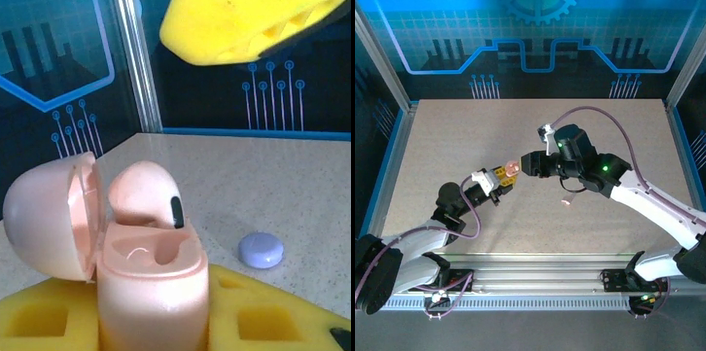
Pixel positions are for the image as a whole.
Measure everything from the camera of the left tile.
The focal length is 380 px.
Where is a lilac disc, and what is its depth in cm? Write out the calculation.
Pixel: (262, 250)
Endpoints: (237, 250), (283, 250)
Size in pixels = 283 − 237 = 46 px
Physical size ≈ 4.9 cm
Depth = focal length × physical size / size in pixels = 380 × 4.9 / 46 = 40.5 cm
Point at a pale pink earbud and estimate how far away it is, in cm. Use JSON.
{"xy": [144, 195], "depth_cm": 8.4}
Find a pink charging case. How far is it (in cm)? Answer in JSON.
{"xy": [151, 304], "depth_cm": 5.9}
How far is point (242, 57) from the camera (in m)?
0.12
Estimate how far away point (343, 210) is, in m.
0.48
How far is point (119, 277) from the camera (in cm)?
6.0
